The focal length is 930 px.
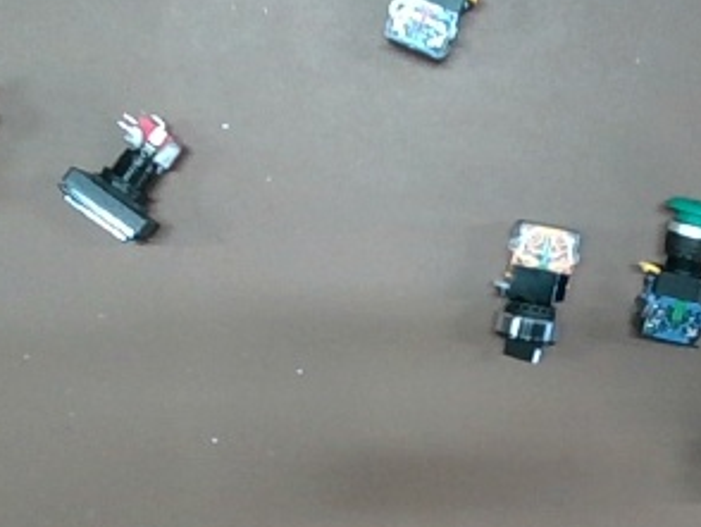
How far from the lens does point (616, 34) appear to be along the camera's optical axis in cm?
51.1

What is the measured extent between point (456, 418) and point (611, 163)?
0.171 m

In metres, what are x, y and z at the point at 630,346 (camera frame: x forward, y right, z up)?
(0.527, 0.164, -0.049)

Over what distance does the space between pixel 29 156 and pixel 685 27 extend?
372 millimetres

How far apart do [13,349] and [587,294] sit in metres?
0.341

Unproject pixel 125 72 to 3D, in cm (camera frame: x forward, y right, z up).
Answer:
(53.7, -12.4, 10.4)

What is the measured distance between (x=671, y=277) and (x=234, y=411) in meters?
0.264

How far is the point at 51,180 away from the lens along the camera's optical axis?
1.797 ft

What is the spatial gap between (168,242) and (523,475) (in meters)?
0.251

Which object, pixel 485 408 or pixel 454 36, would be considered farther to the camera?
pixel 485 408

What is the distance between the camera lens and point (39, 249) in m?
0.553

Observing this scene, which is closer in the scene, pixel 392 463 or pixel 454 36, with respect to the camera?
pixel 454 36

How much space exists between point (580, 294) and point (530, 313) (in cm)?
3.9

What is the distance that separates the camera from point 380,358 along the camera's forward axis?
0.541m

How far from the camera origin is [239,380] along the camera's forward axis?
1.805ft

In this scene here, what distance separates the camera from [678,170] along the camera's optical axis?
0.515 meters

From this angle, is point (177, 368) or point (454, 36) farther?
point (177, 368)

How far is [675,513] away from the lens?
0.535 metres

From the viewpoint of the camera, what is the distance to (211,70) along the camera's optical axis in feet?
1.747

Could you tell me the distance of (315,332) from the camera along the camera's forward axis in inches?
21.38

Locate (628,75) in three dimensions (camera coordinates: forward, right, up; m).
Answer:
(0.512, 0.153, 0.103)
